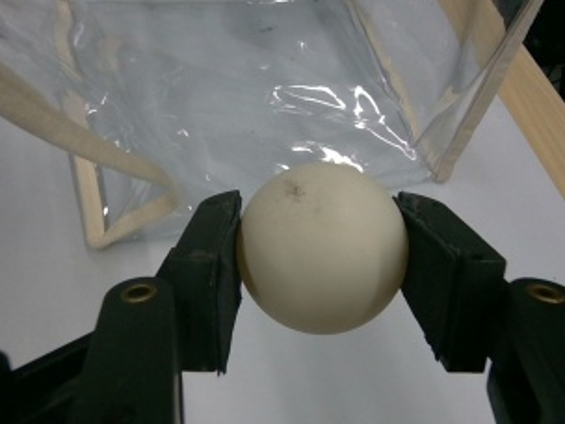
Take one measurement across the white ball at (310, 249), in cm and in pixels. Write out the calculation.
Physical size ≈ 3.2 cm
Endpoints: (238, 249), (406, 249)
Size in the image = 406 - 238 = 168 px
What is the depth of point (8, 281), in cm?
21.9
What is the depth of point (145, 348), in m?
0.051
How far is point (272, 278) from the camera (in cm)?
7.1
